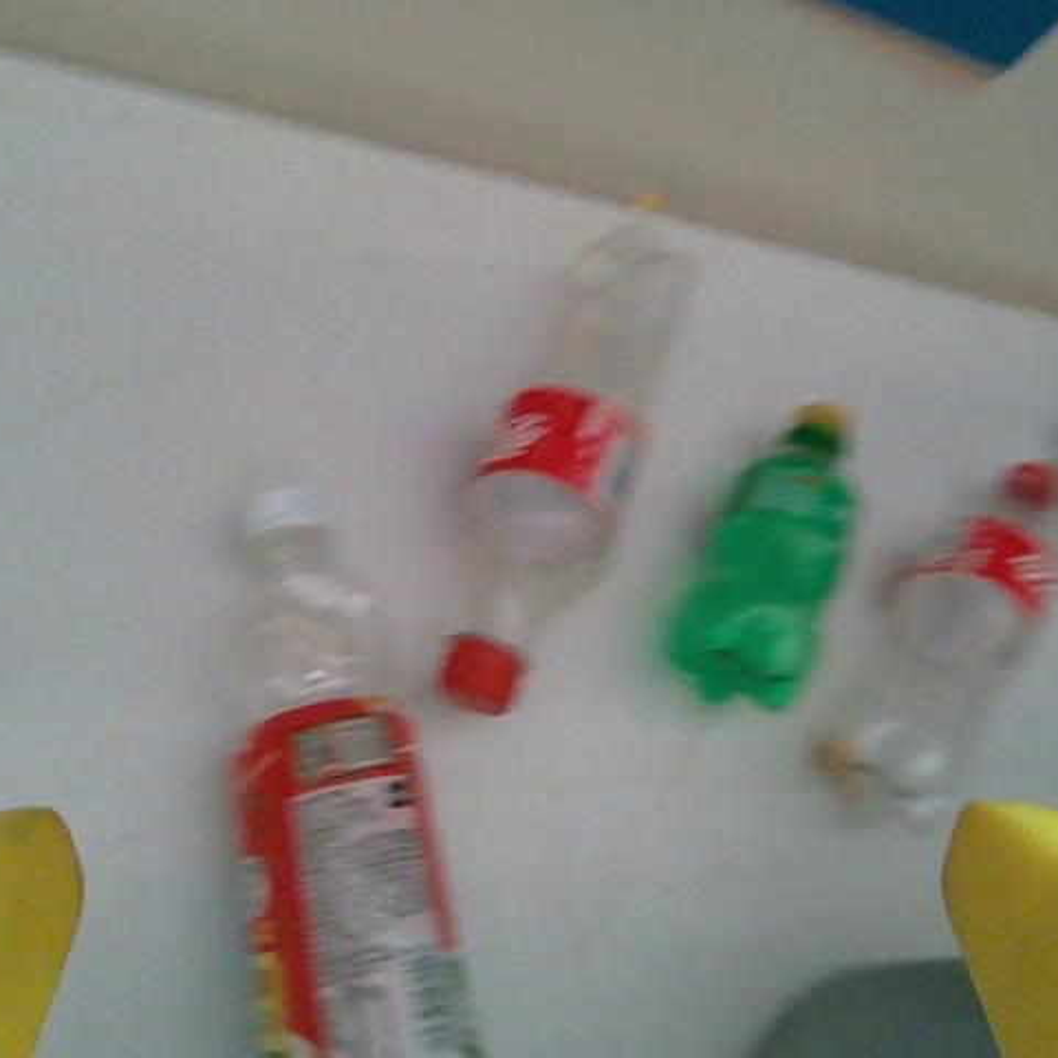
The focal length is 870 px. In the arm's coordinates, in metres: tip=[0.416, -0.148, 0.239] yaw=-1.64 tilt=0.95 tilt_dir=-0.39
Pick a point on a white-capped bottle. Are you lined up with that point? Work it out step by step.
White-capped bottle: at (340, 849)
Going straight down, the gripper lands at: (256, 903)
Error right in the image ~ 0.019 m
Error up in the image ~ 0.013 m
Image right, in the arm's axes = (cos(yaw), sin(yaw)) = (cos(-1.64), sin(-1.64)) = (-0.069, -0.998)
Image up, in the arm's axes = (-sin(yaw), cos(yaw)) = (0.998, -0.069)
Move = error right * image right + error up * image up = 0.019 * (-0.069, -0.998) + 0.013 * (0.998, -0.069) = (0.012, -0.020) m
New position = tip + move = (0.416, -0.148) + (0.012, -0.020) = (0.428, -0.168) m
Distance to move = sqrt(0.012**2 + (-0.020)**2) = 0.023 m
Lined up (within 0.02 m)? 0.023 >= 0.02, so no
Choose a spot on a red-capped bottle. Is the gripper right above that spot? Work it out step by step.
Red-capped bottle: at (549, 474)
Going straight down, the gripper lands at: (256, 903)
Error right in the image ~ 0.090 m
Error up in the image ~ 0.148 m
Image right, in the arm's axes = (cos(yaw), sin(yaw)) = (cos(-1.64), sin(-1.64)) = (-0.069, -0.998)
Image up, in the arm's axes = (-sin(yaw), cos(yaw)) = (0.998, -0.069)
Move = error right * image right + error up * image up = 0.090 * (-0.069, -0.998) + 0.148 * (0.998, -0.069) = (0.141, -0.100) m
New position = tip + move = (0.416, -0.148) + (0.141, -0.100) = (0.557, -0.248) m
Distance to move = sqrt(0.141**2 + (-0.100)**2) = 0.173 m
Lined up (within 0.02 m)? 0.173 >= 0.02, so no
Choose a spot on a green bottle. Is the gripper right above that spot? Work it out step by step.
Green bottle: at (768, 563)
Going straight down, the gripper lands at: (256, 903)
Error right in the image ~ 0.193 m
Error up in the image ~ 0.130 m
Image right, in the arm's axes = (cos(yaw), sin(yaw)) = (cos(-1.64), sin(-1.64)) = (-0.069, -0.998)
Image up, in the arm's axes = (-sin(yaw), cos(yaw)) = (0.998, -0.069)
Move = error right * image right + error up * image up = 0.193 * (-0.069, -0.998) + 0.130 * (0.998, -0.069) = (0.116, -0.202) m
New position = tip + move = (0.416, -0.148) + (0.116, -0.202) = (0.532, -0.350) m
Distance to move = sqrt(0.116**2 + (-0.202)**2) = 0.233 m
Lined up (within 0.02 m)? 0.233 >= 0.02, so no
